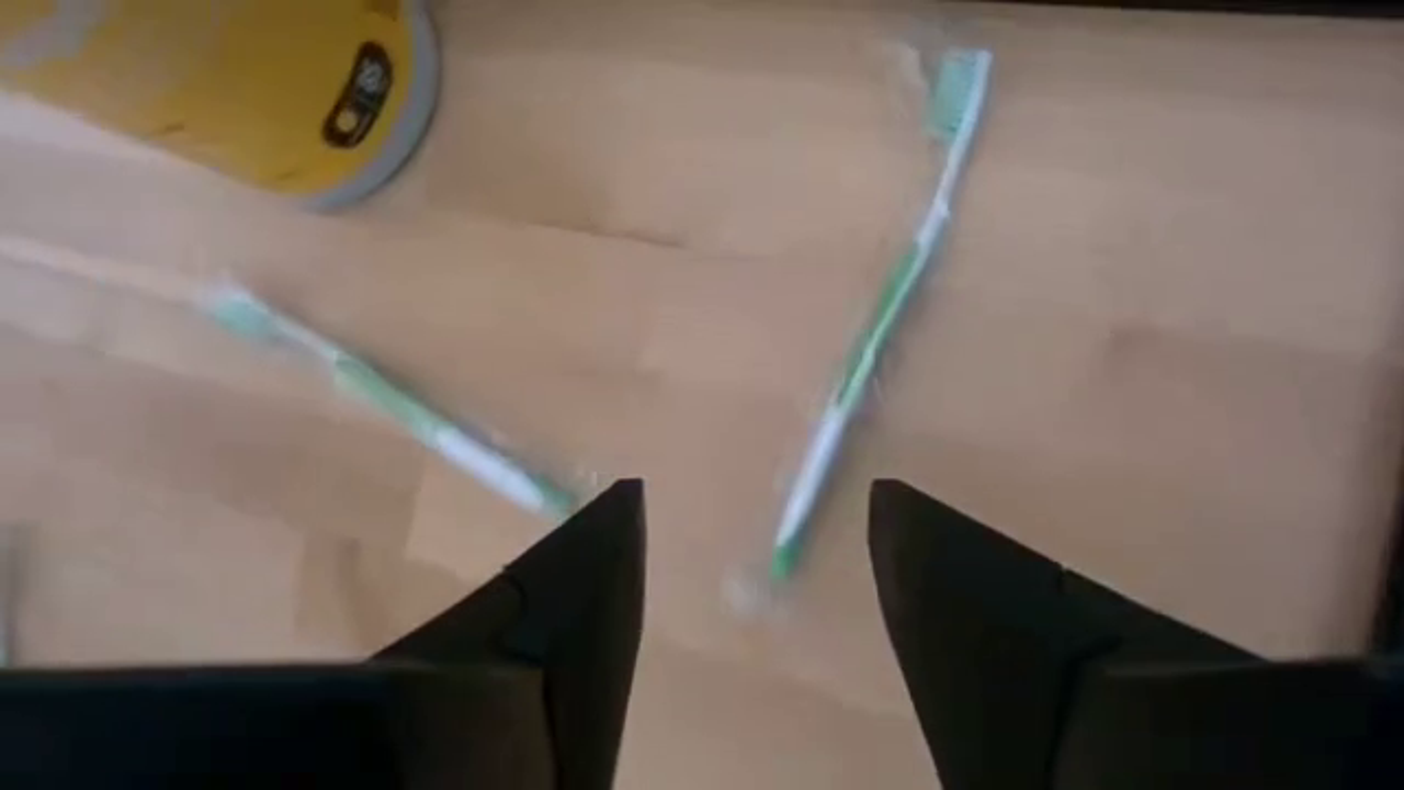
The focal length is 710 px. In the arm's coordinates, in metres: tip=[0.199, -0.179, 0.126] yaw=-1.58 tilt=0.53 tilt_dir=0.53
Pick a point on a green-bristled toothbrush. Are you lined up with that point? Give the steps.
Green-bristled toothbrush: at (235, 308)
Spot straight below the gripper: (847, 482)
Offset right in the image: about -0.265 m
Offset up in the image: about 0.074 m
Image right, in the arm's axes = (cos(yaw), sin(yaw)) = (cos(-1.58), sin(-1.58)) = (-0.009, -1.000)
Image up, in the arm's axes = (-sin(yaw), cos(yaw)) = (1.000, -0.009)
Move = offset right * image right + offset up * image up = -0.265 * (-0.009, -1.000) + 0.074 * (1.000, -0.009) = (0.076, 0.264) m
New position = tip + move = (0.199, -0.179) + (0.076, 0.264) = (0.275, 0.085) m
Distance to move = sqrt(0.076^2 + 0.264^2) = 0.275 m
Lined up (within 0.02 m)? 0.275 >= 0.02, so no
